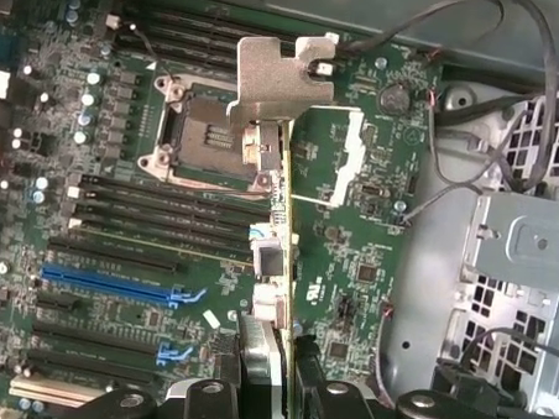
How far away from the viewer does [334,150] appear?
1.136 ft

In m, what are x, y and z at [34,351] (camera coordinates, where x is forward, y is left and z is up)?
(0.327, 0.172, -0.100)

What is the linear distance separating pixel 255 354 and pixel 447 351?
281mm

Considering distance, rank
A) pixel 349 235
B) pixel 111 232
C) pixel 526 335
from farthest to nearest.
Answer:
pixel 349 235 > pixel 111 232 > pixel 526 335

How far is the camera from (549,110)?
0.903 ft

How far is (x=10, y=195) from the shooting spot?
1.057 ft

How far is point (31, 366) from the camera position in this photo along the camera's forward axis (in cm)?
32.4

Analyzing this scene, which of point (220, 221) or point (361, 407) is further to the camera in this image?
point (220, 221)

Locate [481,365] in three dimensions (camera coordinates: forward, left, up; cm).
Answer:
(34.1, -13.6, -10.6)

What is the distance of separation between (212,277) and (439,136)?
196 mm

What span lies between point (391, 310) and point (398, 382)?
0.072 meters

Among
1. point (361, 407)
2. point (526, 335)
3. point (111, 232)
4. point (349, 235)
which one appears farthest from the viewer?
point (349, 235)

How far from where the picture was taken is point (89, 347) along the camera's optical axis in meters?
0.333

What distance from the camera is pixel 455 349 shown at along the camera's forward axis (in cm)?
37.4

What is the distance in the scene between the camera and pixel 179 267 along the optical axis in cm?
33.7

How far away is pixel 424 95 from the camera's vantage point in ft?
1.149

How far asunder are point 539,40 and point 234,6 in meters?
0.192

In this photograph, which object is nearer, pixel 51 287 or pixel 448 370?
pixel 448 370

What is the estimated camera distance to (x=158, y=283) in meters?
0.335

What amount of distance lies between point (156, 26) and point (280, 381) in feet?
0.895

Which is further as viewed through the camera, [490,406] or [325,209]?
[325,209]

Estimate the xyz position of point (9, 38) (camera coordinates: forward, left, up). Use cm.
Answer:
(31.5, 18.4, 11.7)
